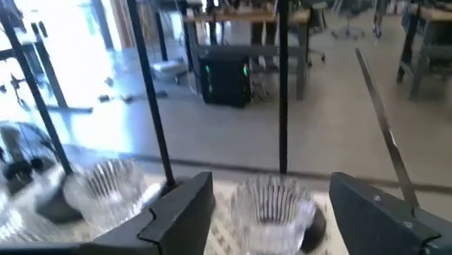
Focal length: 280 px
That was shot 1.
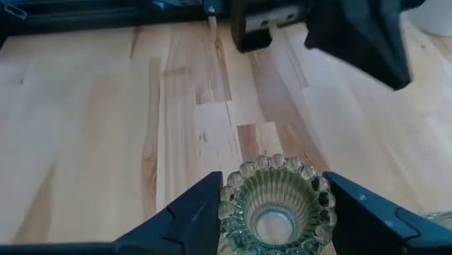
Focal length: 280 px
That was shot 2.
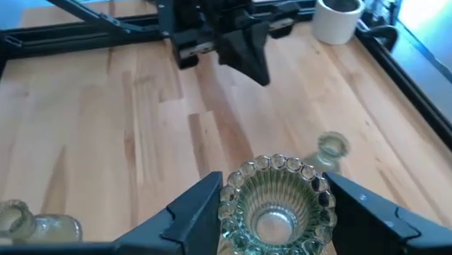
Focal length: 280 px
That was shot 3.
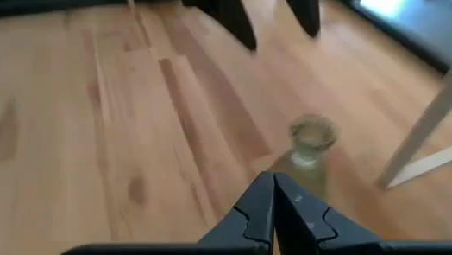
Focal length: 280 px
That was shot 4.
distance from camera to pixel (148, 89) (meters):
0.4
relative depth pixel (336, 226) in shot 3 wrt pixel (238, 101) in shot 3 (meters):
-0.4
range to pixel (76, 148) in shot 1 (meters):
2.4
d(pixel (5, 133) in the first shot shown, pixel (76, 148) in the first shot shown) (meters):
0.9
